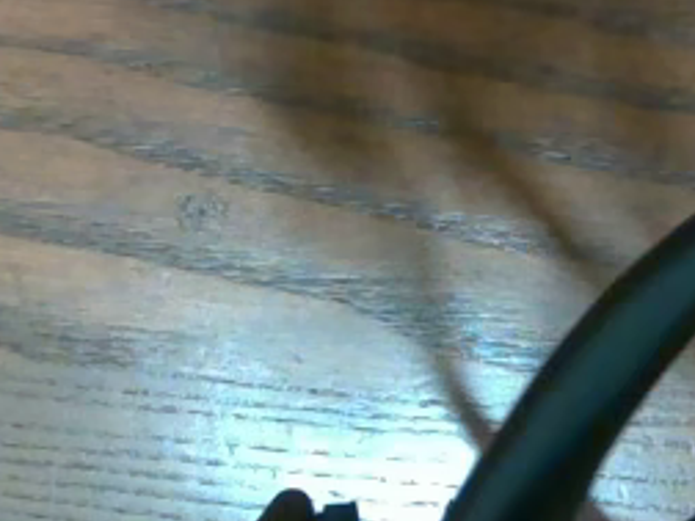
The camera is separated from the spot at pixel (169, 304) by 143 mm.
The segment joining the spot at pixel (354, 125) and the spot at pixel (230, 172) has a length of 20 mm.
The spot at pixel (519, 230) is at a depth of 133 mm.
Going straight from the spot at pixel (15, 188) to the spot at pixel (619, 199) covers 91 mm.
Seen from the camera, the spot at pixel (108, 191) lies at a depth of 138 mm.
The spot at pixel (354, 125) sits 131 mm from the camera.
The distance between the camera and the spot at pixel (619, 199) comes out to 131 mm.
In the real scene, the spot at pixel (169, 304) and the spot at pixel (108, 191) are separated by 20 mm, point to point.
